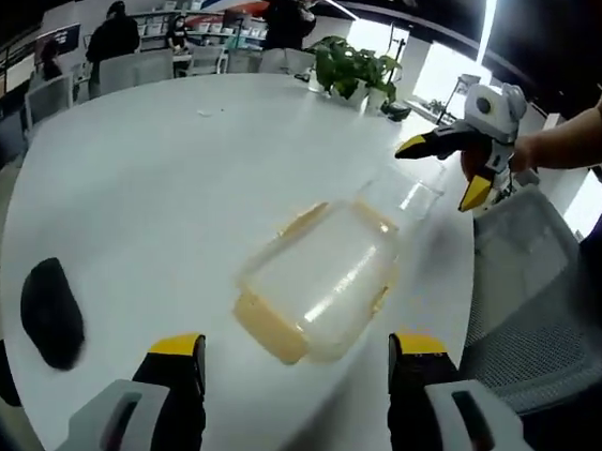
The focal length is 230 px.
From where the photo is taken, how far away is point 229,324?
0.492ft

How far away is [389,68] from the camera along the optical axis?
0.72 metres

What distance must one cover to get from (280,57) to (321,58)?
0.84 meters

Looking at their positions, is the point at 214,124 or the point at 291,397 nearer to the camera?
the point at 291,397

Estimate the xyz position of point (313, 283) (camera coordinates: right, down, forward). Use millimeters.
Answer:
(11, 50, 194)

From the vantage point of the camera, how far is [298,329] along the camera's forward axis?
0.523ft

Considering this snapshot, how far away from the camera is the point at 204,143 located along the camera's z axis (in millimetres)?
333

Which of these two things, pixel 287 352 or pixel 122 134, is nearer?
pixel 287 352

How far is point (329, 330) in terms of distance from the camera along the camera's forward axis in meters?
0.16

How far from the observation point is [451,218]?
1.172 feet

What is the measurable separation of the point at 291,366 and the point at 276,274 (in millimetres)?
80

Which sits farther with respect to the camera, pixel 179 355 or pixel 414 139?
pixel 414 139

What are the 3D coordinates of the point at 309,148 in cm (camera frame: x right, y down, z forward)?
(1.4, -13.9, 39.5)

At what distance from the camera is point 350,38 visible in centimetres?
443.8

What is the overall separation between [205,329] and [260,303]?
4.9cm

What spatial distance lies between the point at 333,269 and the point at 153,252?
169mm

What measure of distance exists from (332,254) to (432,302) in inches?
4.85

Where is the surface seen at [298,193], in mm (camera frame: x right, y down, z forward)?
(-4, -40, 285)

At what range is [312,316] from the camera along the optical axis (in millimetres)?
170

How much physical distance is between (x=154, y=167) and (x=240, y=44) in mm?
4906

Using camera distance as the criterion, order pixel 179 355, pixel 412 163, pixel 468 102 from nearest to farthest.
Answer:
pixel 179 355
pixel 468 102
pixel 412 163

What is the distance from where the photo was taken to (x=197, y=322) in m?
0.14

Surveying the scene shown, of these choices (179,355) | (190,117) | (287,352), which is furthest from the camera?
(190,117)
